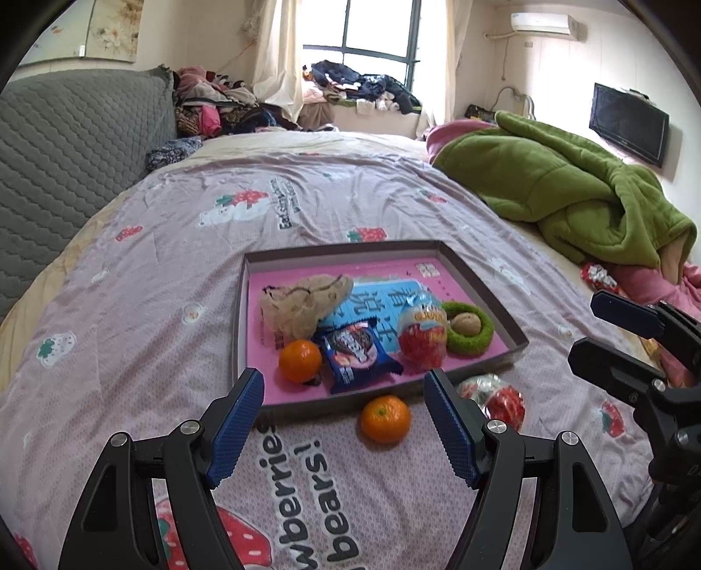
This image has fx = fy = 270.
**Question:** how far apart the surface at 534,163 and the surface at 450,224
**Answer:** 0.347 metres.

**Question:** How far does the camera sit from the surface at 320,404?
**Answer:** 0.202 metres.

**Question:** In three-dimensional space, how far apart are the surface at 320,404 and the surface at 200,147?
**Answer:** 1.488 metres.

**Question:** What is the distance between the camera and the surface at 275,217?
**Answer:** 0.478 metres.

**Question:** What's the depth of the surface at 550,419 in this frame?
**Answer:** 0.206 metres.

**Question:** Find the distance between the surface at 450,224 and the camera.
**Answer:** 0.513 metres.

